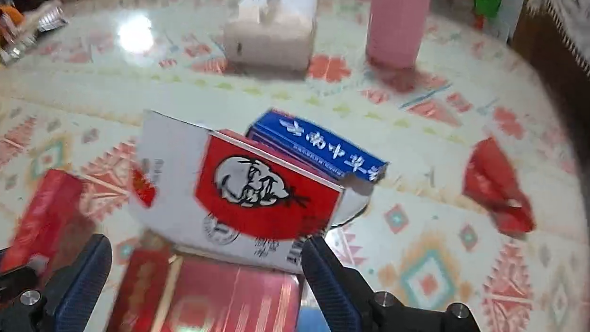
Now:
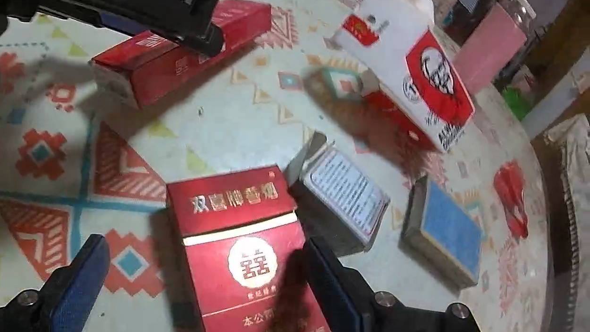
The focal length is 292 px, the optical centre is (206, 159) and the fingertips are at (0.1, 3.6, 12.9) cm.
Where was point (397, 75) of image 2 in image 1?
[193, 224]
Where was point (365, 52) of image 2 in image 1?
[149, 215]
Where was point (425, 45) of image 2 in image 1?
[215, 164]
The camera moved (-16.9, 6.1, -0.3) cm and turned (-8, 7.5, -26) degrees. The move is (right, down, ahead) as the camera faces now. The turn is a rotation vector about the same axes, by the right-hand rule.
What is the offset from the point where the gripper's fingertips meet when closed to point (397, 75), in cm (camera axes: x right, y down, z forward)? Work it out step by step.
In image 1: (193, 224)
Lens distortion: too large to triangulate
Depth by eye ≈ 16.3 cm
Right of the camera ≈ 13.1 cm
Down from the camera ≈ -5.8 cm
From the fingertips = (right, down, depth) - fingertips = (13.1, -5.8, 16.3) - (0.1, 3.6, 12.9) = (13.0, -9.4, 3.4) cm
Is that point where the fingertips would close? no
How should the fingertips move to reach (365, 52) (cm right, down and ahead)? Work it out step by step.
In image 1: (149, 215)
Lens distortion: too large to triangulate
Depth by eye ≈ 16.8 cm
Right of the camera ≈ 10.8 cm
Down from the camera ≈ -7.3 cm
From the fingertips = (right, down, depth) - fingertips = (10.8, -7.3, 16.8) - (0.1, 3.6, 12.9) = (10.7, -10.9, 3.9) cm
Is that point where the fingertips would close? no
